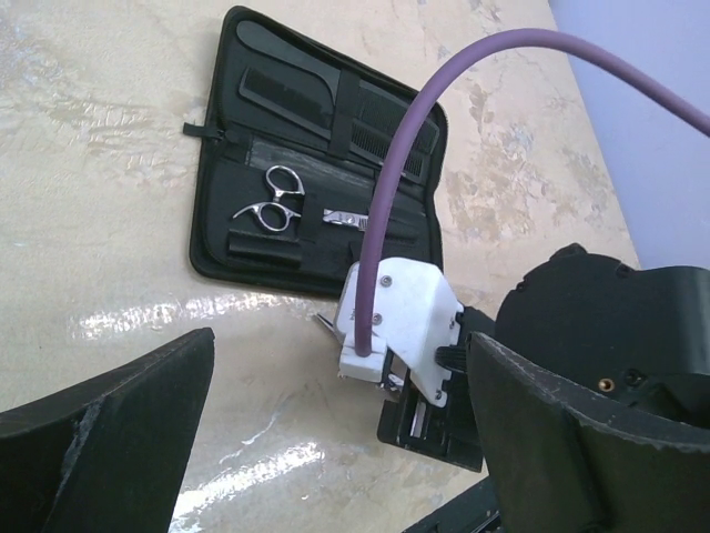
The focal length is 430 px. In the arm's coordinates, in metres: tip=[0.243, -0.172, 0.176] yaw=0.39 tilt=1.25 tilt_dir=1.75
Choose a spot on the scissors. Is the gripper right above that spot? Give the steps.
Scissors: at (334, 217)
Going straight down, the gripper lands at: (212, 380)
Gap right in the picture ≈ 0.076 m
Gap up in the picture ≈ 0.130 m
Picture right, in the arm's axes = (cos(yaw), sin(yaw)) = (cos(0.39), sin(0.39)) = (0.925, 0.380)
Picture up, in the arm's axes = (-sin(yaw), cos(yaw)) = (-0.380, 0.925)
Move = gap right × picture right + gap up × picture up = 0.076 × (0.925, 0.380) + 0.130 × (-0.380, 0.925) = (0.021, 0.149) m
Target = tip + move = (0.243, -0.172) + (0.021, 0.149) = (0.264, -0.023) m
Distance to move = √(0.021² + 0.149²) = 0.150 m
Lined up (within 0.02 m)? 0.150 ≥ 0.02, so no
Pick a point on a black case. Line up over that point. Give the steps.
Black case: at (294, 104)
Going straight down, the gripper lands at: (212, 380)
Gap right in the picture ≈ 0.033 m
Gap up in the picture ≈ 0.216 m
Picture right, in the arm's axes = (cos(yaw), sin(yaw)) = (cos(0.39), sin(0.39)) = (0.925, 0.380)
Picture up, in the arm's axes = (-sin(yaw), cos(yaw)) = (-0.380, 0.925)
Move = gap right × picture right + gap up × picture up = 0.033 × (0.925, 0.380) + 0.216 × (-0.380, 0.925) = (-0.052, 0.212) m
Target = tip + move = (0.243, -0.172) + (-0.052, 0.212) = (0.191, 0.040) m
Distance to move = √((-0.052)² + 0.212²) = 0.218 m
Already lined up (within 0.02 m)? 0.218 ≥ 0.02, so no
